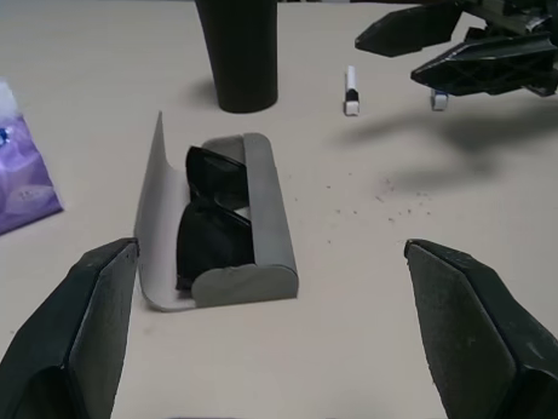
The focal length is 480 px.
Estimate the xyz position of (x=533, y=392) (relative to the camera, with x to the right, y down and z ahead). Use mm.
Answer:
(41, 30, 78)

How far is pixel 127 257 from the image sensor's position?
4.41 inches

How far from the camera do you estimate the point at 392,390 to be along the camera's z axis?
21.0cm

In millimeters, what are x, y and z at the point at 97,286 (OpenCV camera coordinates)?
(-37, 15, 92)

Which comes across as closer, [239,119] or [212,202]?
[212,202]

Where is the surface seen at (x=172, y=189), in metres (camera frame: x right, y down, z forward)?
(-0.082, -0.015, 0.359)

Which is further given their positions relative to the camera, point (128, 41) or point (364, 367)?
point (128, 41)

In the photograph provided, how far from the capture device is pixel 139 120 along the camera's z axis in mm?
472

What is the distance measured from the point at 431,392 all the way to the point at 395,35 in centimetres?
24.0

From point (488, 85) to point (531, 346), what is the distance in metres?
0.243

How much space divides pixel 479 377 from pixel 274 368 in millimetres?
148

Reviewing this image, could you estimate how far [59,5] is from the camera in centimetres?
103.9

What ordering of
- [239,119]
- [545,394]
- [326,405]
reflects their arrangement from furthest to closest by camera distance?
[239,119] > [326,405] > [545,394]

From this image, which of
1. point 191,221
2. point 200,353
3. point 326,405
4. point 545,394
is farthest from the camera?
point 191,221

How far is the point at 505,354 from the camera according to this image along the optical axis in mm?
81

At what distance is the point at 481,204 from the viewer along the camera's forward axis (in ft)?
1.040

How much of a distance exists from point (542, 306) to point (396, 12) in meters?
0.210

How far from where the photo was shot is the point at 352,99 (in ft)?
1.456

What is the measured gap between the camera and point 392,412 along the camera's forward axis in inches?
7.95

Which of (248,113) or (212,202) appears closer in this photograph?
(212,202)

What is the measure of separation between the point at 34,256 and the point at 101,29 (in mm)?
620

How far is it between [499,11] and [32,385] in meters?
0.350

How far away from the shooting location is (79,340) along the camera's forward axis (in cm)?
7.9
